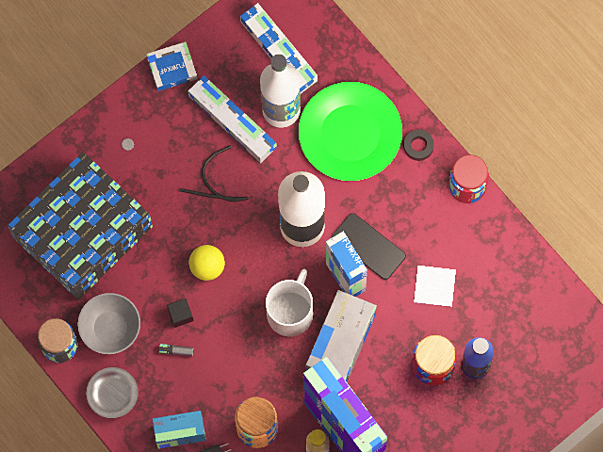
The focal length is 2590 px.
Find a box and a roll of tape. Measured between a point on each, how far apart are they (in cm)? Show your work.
Box: pixel (179, 429), depth: about 494.1 cm
Roll of tape: pixel (414, 153), depth: about 513.4 cm
Gap in the image plane: about 70.3 cm
Depth gap = 513.4 - 494.1 = 19.3 cm
Distance = sqrt(gap in the image plane^2 + depth gap^2) = sqrt(70.3^2 + 19.3^2) = 72.9 cm
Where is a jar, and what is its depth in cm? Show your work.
Location: (468, 179)
Edges: (451, 175), (486, 182)
Apparent size = sqrt((486 - 451)^2 + (182 - 175)^2) = 36 px
Physical size: about 6.9 cm
Distance from the camera = focal length * physical size / apparent size = 2590 * 6.9 / 36 = 496.4 cm
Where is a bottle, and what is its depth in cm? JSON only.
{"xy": [317, 442], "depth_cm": 486.6}
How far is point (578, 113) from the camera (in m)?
5.953
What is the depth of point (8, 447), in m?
5.764
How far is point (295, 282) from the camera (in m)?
4.994
